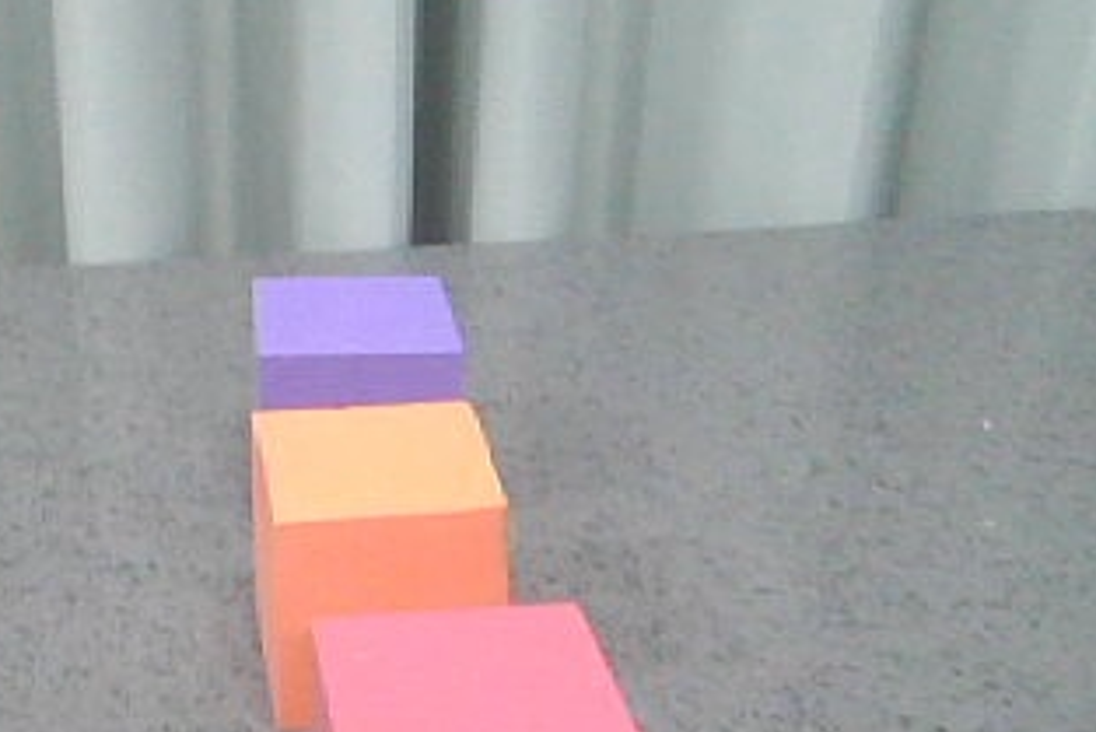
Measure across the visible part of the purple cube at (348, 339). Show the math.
Real size ≈ 6.0 cm
Edges: (258, 343), (461, 335)
Size in pixels = sqrt((461 - 258)^2 + (343 - 335)^2) = 203 px
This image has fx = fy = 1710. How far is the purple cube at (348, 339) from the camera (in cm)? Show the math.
Distance from the camera = focal length * real size / size in pixels = 1710 * 6.0 / 203 = 50.5 cm
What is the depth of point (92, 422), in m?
0.591
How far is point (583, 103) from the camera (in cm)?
74.7
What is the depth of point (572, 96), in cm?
73.4
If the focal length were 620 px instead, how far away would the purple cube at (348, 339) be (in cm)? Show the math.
Distance from the camera = focal length * real size / size in pixels = 620 * 6.0 / 203 = 18.3 cm
